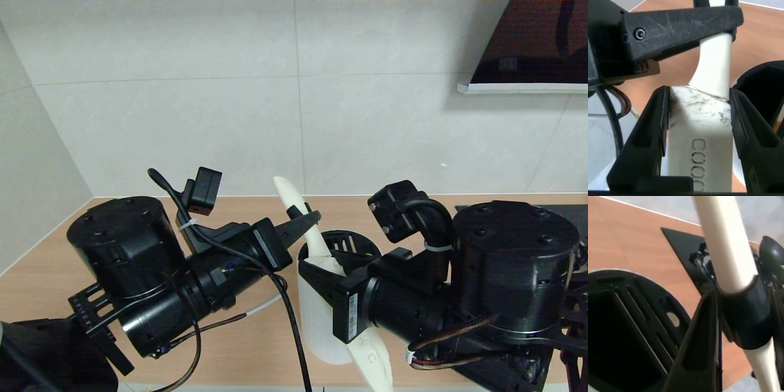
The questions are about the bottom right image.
Operator: Distance from camera to the point at (649, 237): does it exceed 1 m?
1) No
2) Yes
Robot: 1) No
Operator: How far does the point at (645, 324) lie from the point of view of this shot?
1) 0.573 m
2) 0.158 m
3) 0.242 m
4) 0.373 m
Robot: 3) 0.242 m
Operator: Which has the larger depth value, the point at (648, 295) or the point at (621, 259)?
1) the point at (621, 259)
2) the point at (648, 295)
Robot: 1) the point at (621, 259)
Operator: Which is farther out, the point at (624, 241) or the point at (643, 285)?
1) the point at (624, 241)
2) the point at (643, 285)
Robot: 1) the point at (624, 241)
Operator: Find the depth of the point at (647, 220).
1) 0.790 m
2) 1.558 m
Robot: 1) 0.790 m
